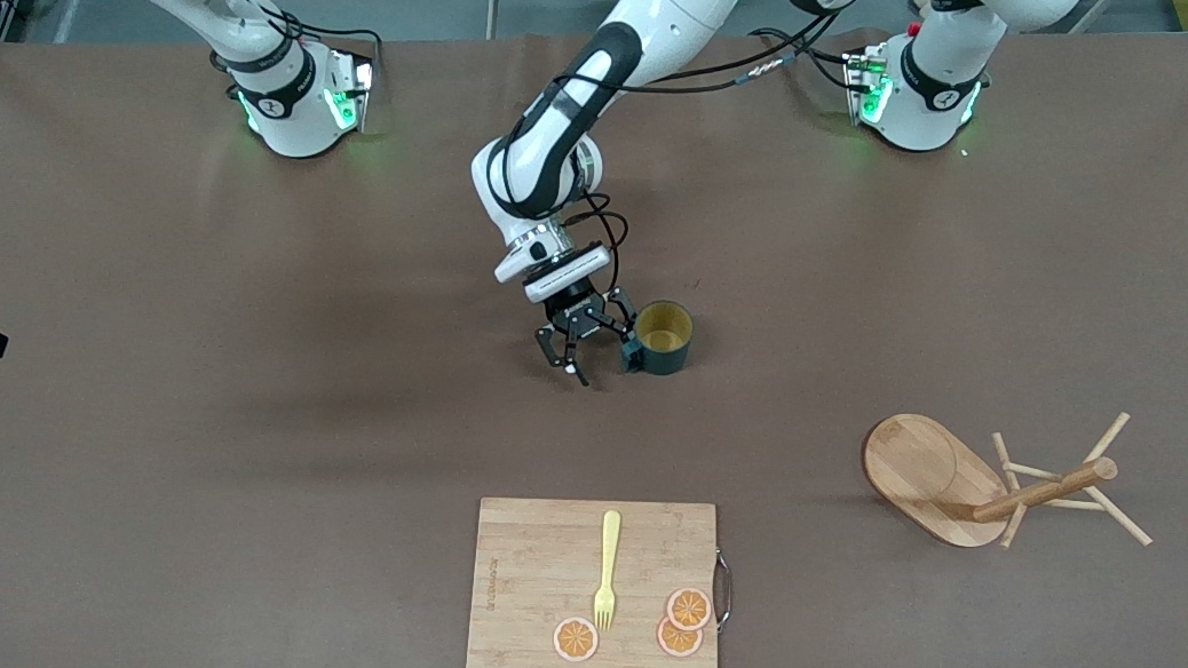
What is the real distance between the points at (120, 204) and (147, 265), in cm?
14.1
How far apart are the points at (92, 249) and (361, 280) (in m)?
0.45
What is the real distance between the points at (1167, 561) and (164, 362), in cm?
147.7
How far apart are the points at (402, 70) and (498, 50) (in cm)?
17.6
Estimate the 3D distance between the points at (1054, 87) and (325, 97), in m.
1.25
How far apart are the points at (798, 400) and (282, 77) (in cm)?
92.7
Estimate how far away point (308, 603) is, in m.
1.03
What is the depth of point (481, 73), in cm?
135.3
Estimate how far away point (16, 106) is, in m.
1.34
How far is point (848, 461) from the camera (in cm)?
109.0
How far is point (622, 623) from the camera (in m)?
1.00
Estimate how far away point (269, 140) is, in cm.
126.3
